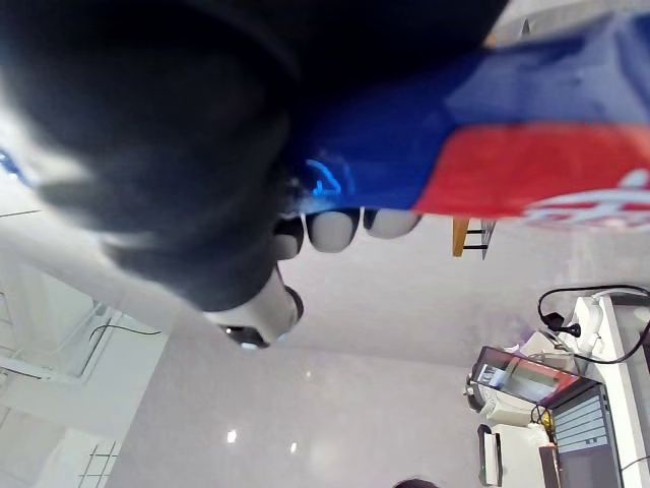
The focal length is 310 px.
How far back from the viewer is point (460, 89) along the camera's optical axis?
0.070 m

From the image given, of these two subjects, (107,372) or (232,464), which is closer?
(232,464)

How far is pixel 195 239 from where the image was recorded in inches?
2.68

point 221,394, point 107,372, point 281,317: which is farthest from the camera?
point 107,372

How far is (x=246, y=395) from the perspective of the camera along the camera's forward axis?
1.591m

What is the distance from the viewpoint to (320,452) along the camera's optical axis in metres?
1.358

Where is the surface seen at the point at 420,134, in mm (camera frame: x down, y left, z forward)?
(-29, -25, 75)

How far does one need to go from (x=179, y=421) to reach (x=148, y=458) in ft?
0.742

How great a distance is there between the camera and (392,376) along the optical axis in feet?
4.624

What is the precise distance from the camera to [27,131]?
0.049 m

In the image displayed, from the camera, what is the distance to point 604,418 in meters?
0.599

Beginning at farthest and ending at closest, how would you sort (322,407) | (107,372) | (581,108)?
(107,372)
(322,407)
(581,108)

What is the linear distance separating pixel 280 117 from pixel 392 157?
0.032 m

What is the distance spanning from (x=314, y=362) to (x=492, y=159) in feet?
5.241

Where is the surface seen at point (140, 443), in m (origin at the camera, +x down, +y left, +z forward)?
(1.018, 0.946, 1.646)

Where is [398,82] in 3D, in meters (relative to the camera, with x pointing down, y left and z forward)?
(-0.040, -0.019, 0.072)

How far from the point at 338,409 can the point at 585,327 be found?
3.465 feet

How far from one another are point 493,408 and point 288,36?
1.265 meters

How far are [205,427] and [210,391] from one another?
16.9cm

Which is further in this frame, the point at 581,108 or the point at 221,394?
the point at 221,394

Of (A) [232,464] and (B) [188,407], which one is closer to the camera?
(A) [232,464]

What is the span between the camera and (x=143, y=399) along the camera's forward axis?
1.776 metres

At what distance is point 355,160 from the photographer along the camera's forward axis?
0.270ft
